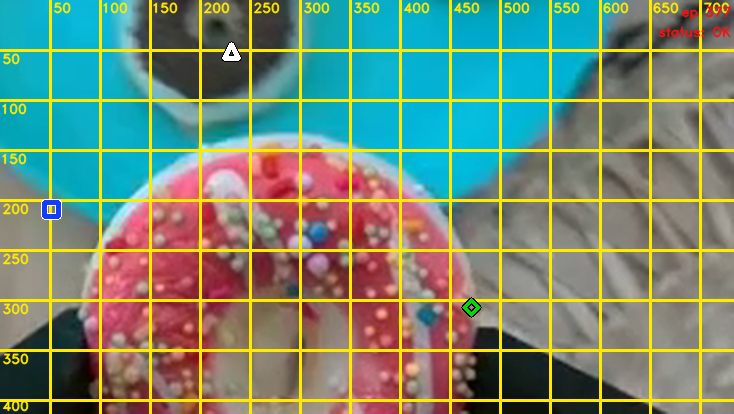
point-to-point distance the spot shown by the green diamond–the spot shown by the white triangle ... 14.5 cm
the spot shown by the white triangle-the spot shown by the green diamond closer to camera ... the spot shown by the green diamond
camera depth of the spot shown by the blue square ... 23.2 cm
